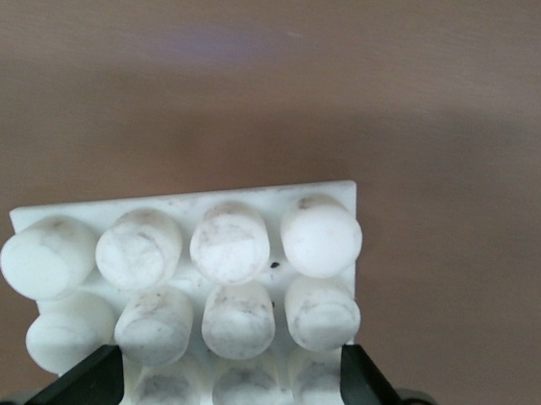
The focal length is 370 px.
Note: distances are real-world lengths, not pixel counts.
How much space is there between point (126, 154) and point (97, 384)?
83 millimetres

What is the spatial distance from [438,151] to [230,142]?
0.080 metres

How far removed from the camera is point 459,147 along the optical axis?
0.145 metres

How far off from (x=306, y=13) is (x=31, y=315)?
0.168 m

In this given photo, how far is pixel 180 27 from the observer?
0.126 metres

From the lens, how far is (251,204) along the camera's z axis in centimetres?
13.9

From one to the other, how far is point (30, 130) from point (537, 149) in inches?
7.59

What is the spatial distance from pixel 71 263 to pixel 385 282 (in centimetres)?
12.6

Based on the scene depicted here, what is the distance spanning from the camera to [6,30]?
12.3cm

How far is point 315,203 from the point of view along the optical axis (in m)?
0.129

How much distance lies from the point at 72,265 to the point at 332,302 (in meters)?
0.094

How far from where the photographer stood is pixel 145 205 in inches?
5.42

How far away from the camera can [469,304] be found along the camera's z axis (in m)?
0.167

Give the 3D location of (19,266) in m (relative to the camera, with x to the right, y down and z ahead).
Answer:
(-0.087, 0.022, 0.125)

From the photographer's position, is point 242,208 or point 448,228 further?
point 448,228

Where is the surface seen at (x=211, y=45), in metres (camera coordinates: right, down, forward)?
(-0.020, -0.054, 0.129)

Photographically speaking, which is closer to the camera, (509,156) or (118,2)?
(118,2)

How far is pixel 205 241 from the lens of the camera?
126 mm

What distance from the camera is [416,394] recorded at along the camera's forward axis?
0.355 feet

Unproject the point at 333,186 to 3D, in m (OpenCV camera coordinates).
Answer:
(0.023, -0.006, 0.138)
